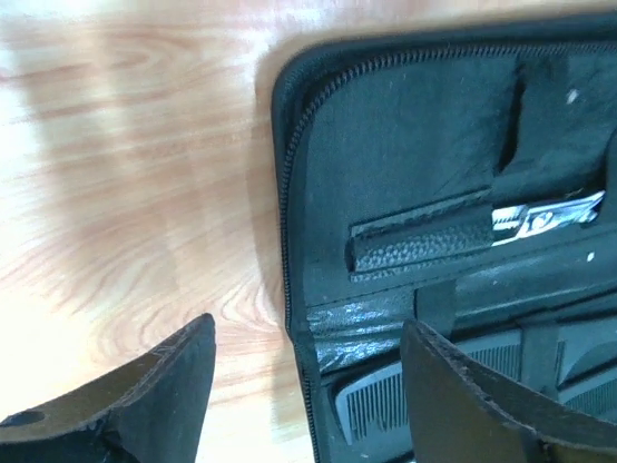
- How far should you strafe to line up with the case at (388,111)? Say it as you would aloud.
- twenty-four millimetres right
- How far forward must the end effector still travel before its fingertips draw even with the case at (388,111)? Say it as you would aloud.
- forty-five millimetres
